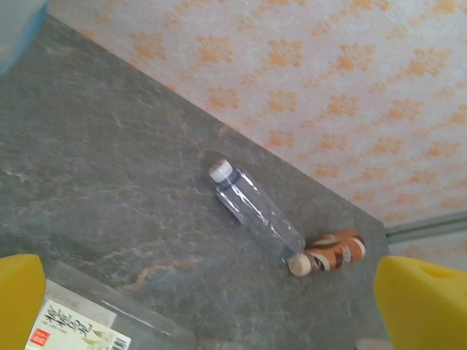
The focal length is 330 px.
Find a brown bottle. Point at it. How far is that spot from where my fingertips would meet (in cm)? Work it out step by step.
Where the fingertips would meet: pixel (208, 270), depth ≈ 9.4 cm
Brown bottle: pixel (339, 248), depth ≈ 55.4 cm
Forward = object depth - fingertip depth = 55.4 - 9.4 = 46.0 cm
Right of the fingertips ≈ 22.4 cm
Down from the fingertips ≈ 13.5 cm
Total distance = sqrt(forward^2 + right^2 + down^2) = sqrt(46.0^2 + 22.4^2 + 13.5^2) = 52.9 cm
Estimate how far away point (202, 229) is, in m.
0.450
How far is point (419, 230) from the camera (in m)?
0.805
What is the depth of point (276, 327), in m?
0.469
